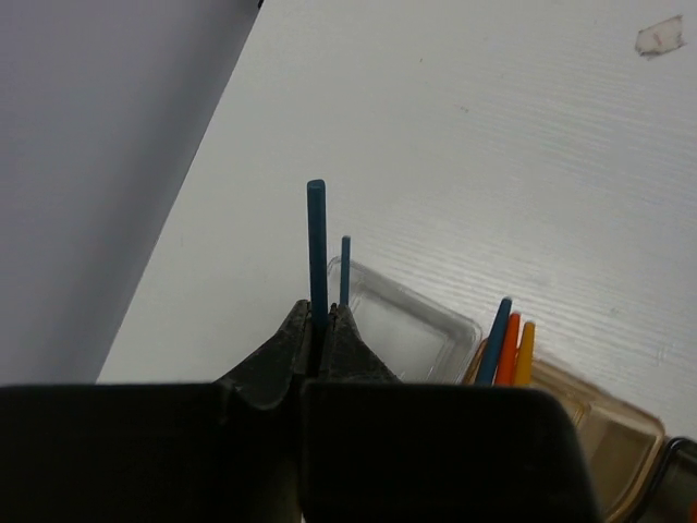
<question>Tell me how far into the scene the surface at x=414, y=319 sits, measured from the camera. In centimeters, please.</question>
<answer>26 centimeters</answer>
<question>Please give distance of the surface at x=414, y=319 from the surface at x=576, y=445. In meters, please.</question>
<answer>0.23 meters</answer>
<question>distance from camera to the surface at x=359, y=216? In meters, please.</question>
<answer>0.28 meters</answer>
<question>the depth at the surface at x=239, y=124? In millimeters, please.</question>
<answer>310 millimeters</answer>
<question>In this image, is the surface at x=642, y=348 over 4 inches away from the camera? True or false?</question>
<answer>true</answer>
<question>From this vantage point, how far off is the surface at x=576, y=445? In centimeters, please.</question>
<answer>3 centimeters</answer>
